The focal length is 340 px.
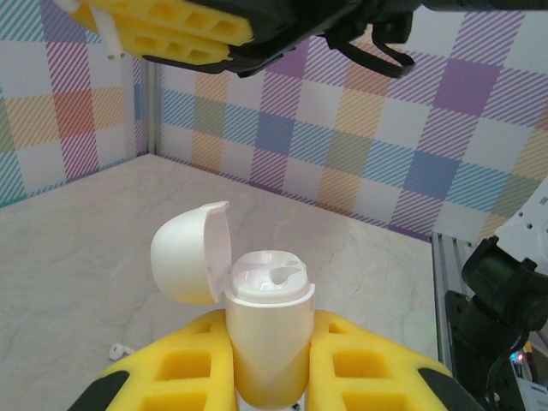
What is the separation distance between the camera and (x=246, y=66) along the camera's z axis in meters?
0.164

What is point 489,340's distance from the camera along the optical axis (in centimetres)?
40.7

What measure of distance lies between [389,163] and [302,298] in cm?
69.9

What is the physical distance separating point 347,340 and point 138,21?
0.127 m

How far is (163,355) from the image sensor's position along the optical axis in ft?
0.211

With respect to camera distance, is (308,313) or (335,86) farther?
(335,86)

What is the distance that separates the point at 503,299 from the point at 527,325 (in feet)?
0.124

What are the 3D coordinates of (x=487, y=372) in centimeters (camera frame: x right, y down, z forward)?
(26.0, 19.7, 39.6)

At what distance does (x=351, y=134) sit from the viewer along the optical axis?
2.367 feet

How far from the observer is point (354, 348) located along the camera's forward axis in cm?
6.7

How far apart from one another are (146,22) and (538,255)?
41.0cm

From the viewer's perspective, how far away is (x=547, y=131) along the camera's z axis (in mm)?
591

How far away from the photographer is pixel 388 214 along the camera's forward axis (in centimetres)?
75.4

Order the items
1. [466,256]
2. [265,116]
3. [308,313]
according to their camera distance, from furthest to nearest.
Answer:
[265,116] > [466,256] > [308,313]

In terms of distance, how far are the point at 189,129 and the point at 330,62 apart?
391mm

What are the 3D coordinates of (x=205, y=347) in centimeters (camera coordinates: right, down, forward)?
(-1.3, 2.8, 6.7)

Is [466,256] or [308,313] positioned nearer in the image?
[308,313]

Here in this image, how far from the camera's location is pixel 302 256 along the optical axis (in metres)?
0.573

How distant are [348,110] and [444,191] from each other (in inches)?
10.27

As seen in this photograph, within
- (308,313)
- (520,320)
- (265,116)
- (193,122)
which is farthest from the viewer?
(193,122)

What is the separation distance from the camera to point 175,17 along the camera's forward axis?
0.118m

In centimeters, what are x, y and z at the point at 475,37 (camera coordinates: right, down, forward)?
(36.0, -29.5, 57.9)
